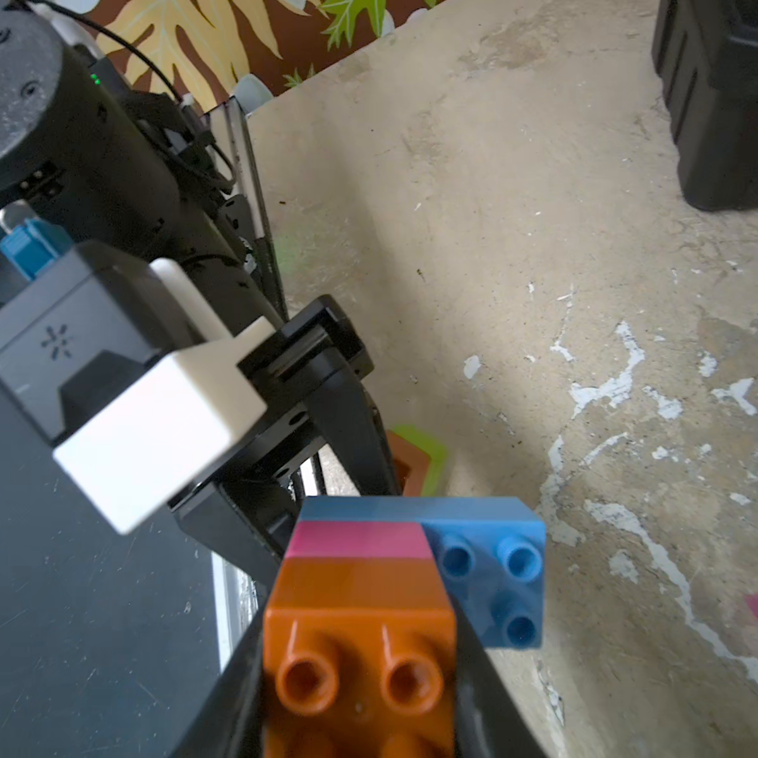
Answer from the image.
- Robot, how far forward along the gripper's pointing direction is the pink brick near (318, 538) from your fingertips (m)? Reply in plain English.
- The along-axis distance from the fingertips to the pink brick near (318, 538) works out to 0.009 metres.
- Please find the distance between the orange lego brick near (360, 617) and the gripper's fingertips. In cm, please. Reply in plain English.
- The orange lego brick near (360, 617) is located 3.0 centimetres from the end effector's fingertips.
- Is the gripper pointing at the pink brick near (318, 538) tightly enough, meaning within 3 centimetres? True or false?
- true
